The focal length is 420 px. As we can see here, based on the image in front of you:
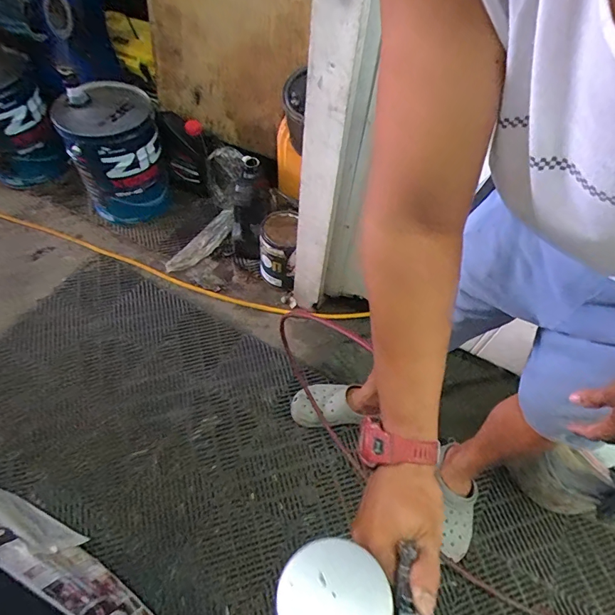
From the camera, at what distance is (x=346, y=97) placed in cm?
76.8

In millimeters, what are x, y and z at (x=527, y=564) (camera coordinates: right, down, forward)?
(545, 637, 1039)

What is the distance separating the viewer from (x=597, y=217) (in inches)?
11.08

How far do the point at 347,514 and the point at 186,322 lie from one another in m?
0.733

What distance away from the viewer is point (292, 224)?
1.279m

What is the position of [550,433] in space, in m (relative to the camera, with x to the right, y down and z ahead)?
(0.438, 0.226, 0.755)

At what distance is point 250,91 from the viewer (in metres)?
1.373

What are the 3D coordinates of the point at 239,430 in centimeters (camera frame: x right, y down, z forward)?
(-18.6, 33.6, 114.8)

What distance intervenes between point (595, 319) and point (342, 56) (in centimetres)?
56.0

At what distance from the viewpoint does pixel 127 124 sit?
129.1 centimetres

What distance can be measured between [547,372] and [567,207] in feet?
1.666

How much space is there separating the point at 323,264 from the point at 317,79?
52.6cm

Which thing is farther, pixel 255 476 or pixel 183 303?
pixel 183 303

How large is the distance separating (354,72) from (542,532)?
46.17 inches

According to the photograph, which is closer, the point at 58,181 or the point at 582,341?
the point at 582,341

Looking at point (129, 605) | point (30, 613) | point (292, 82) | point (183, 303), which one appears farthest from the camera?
point (183, 303)

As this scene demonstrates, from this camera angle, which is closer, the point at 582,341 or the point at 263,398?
the point at 582,341

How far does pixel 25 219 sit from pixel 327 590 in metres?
1.674

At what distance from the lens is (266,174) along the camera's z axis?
1368 mm

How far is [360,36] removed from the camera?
67.8 centimetres

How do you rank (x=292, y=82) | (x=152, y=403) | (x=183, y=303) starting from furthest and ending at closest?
(x=183, y=303), (x=152, y=403), (x=292, y=82)

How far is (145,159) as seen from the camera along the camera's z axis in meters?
1.346

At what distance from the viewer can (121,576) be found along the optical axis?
3.044 ft
